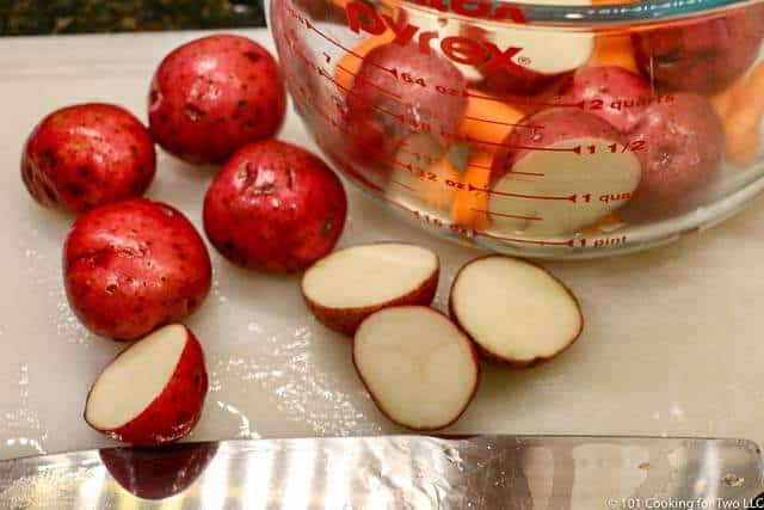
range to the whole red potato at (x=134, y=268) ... 57.2cm
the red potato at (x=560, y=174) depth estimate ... 55.6cm
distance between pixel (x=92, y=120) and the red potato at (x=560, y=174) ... 19.9cm
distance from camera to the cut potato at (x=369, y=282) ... 59.0cm
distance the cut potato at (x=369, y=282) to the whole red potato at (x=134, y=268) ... 9.2cm
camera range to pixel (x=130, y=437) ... 55.0cm
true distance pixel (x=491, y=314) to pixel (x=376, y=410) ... 5.8cm
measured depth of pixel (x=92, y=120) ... 61.9cm
